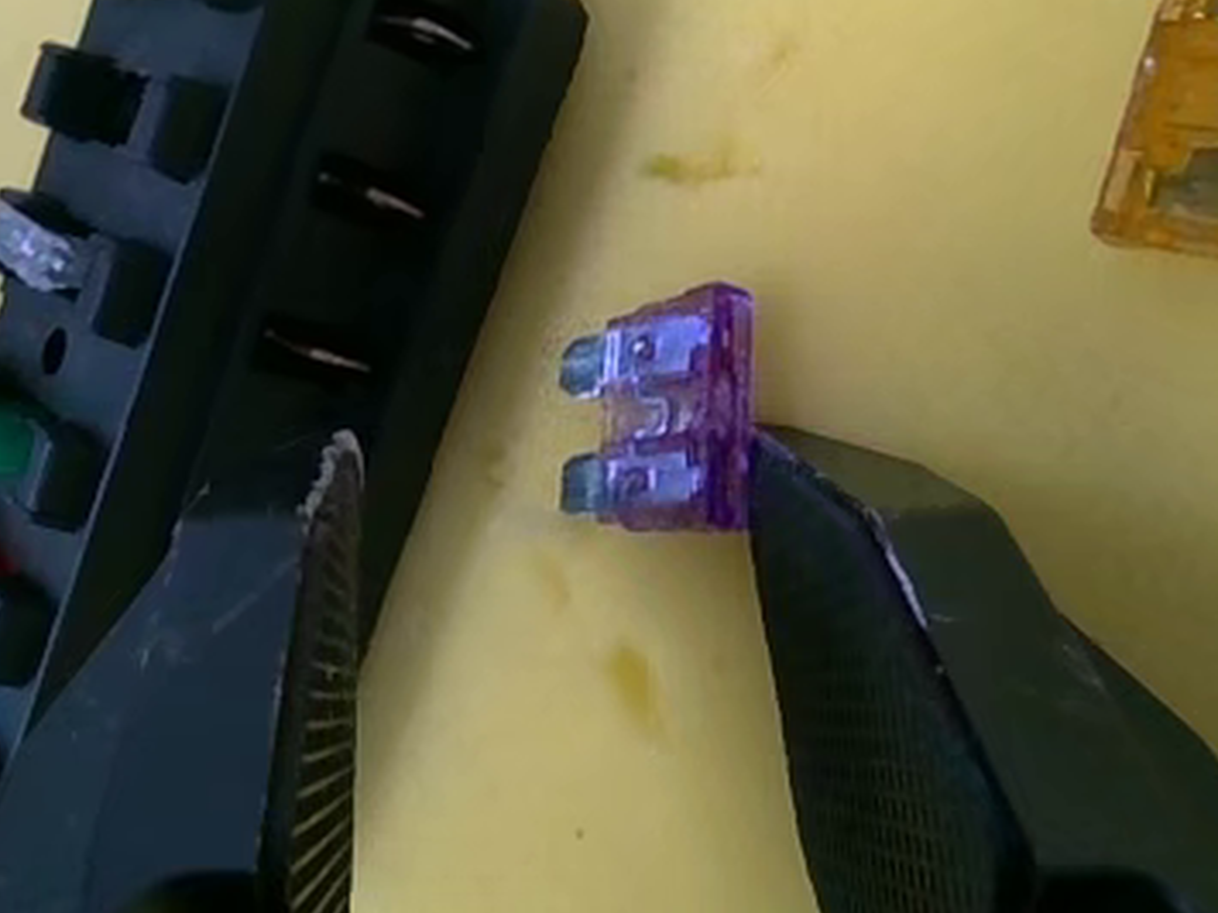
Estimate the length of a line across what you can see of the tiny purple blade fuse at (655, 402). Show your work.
Real size ≈ 1.7 cm
Opposite edges: (655, 307), (655, 530)
Size in pixels = 530 - 307 = 223 px
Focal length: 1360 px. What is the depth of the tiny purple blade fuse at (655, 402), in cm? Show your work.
Depth = focal length × real size / size in pixels = 1360 × 1.7 / 223 = 10.4 cm
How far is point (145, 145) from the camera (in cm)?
11.5
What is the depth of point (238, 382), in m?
0.119
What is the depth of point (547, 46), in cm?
11.8
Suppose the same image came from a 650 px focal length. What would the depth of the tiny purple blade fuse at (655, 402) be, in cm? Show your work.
Depth = focal length × real size / size in pixels = 650 × 1.7 / 223 = 5.0 cm
